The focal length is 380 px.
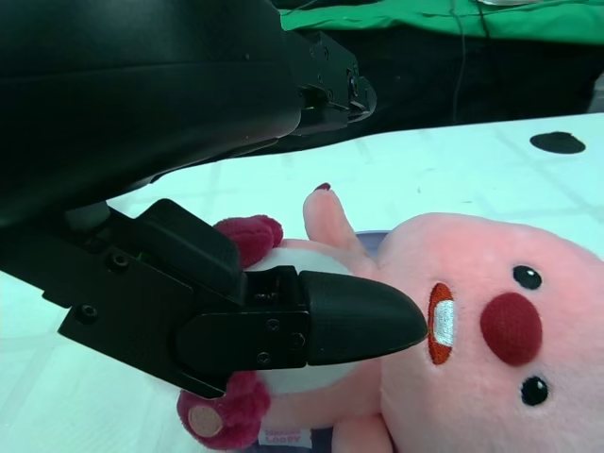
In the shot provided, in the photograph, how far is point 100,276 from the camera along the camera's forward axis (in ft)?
0.25

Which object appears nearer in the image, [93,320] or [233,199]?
[93,320]

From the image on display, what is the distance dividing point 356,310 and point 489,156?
415mm

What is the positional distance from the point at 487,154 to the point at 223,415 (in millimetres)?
439

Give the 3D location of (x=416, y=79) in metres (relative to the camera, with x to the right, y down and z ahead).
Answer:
(0.212, -0.284, 0.720)

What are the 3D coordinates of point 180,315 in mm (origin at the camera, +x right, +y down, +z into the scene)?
(-28, 20, 84)

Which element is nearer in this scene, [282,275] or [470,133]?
[282,275]

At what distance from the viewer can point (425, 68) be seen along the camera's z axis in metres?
0.71

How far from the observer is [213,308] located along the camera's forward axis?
3.31 inches

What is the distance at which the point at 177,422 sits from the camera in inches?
8.15

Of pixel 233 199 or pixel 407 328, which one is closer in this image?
pixel 407 328

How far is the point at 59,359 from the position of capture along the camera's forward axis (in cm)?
24.5

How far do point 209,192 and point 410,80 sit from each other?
0.50 meters

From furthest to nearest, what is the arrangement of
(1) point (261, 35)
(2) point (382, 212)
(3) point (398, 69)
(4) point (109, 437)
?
(3) point (398, 69) → (2) point (382, 212) → (4) point (109, 437) → (1) point (261, 35)

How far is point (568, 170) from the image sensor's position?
0.40 m

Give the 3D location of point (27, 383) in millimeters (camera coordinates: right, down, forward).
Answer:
(-175, 98, 232)

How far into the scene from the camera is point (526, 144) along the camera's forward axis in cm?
45.7

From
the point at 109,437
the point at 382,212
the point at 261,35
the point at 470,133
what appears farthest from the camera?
the point at 470,133

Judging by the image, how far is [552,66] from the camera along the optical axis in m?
0.71

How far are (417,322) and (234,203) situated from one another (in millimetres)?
310

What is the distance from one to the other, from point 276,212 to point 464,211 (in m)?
0.18

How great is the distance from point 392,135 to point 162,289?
18.34 inches

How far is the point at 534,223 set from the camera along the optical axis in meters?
0.33
